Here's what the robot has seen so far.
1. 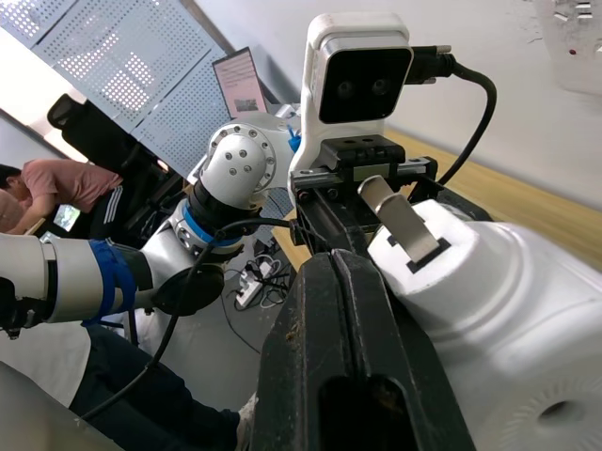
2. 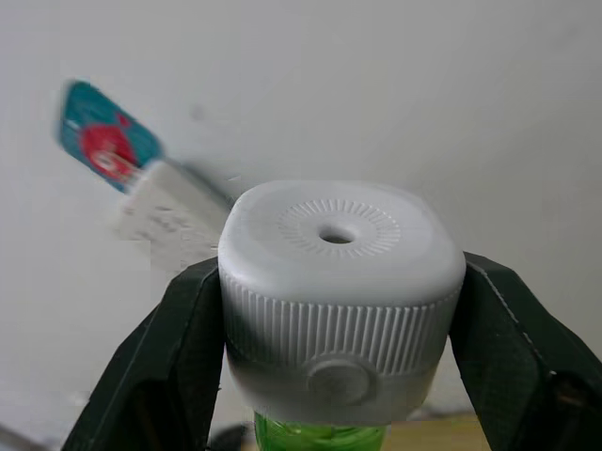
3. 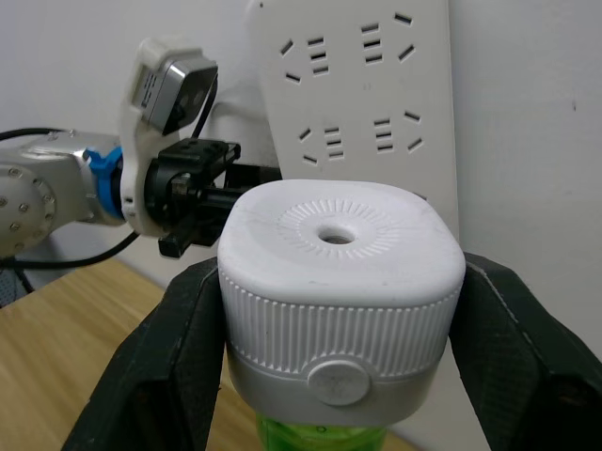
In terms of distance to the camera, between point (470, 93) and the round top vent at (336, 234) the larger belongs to point (470, 93).
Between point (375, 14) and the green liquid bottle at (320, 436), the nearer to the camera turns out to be the green liquid bottle at (320, 436).
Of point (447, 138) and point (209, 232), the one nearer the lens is point (447, 138).
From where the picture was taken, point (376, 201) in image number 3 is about 10.7 cm away.
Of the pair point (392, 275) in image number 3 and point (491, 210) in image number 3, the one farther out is point (491, 210) in image number 3.
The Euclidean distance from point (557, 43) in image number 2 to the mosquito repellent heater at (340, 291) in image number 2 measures 15.9 cm.
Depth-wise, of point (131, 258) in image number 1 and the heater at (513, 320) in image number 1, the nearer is the heater at (513, 320) in image number 1.
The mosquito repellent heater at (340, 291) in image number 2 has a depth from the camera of 6.8 cm.
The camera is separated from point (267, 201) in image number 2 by 9.8 cm.
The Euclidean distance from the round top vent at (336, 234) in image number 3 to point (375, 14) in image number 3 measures 11.5 cm.
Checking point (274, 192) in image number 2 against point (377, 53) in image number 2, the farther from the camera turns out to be point (377, 53) in image number 2.
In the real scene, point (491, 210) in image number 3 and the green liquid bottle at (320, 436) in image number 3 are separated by 16.0 cm, point to point.
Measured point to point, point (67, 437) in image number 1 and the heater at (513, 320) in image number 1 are 26.5 cm apart.
